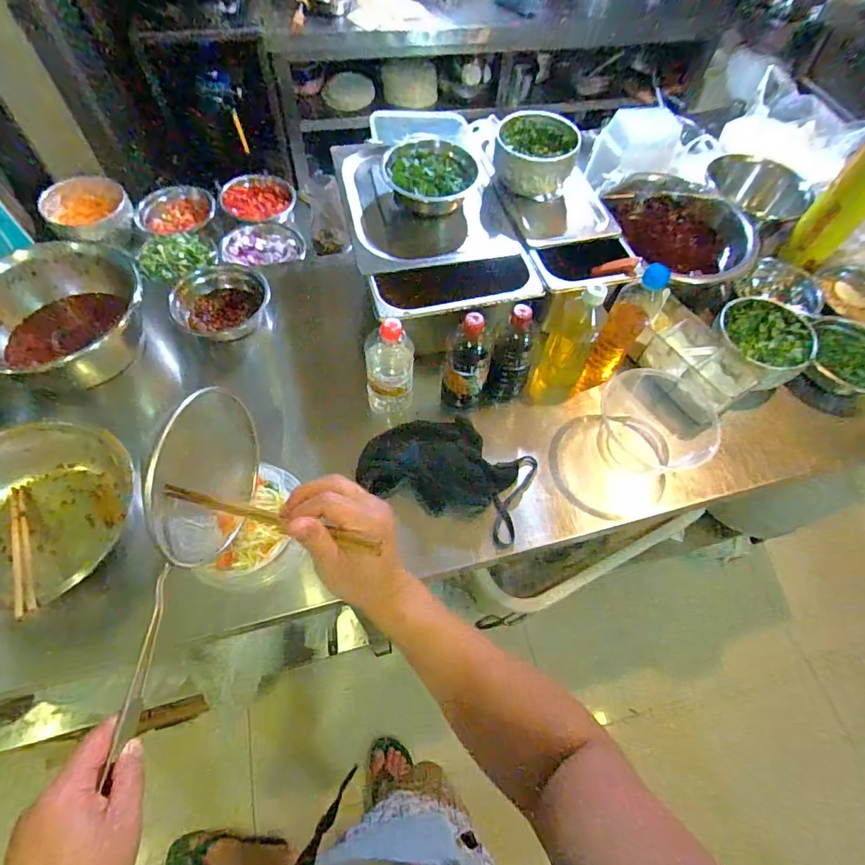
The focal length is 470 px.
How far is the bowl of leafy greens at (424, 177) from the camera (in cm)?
78.1
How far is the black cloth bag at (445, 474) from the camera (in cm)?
69.9
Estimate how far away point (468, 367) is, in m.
0.685
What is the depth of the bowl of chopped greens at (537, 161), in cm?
81.2
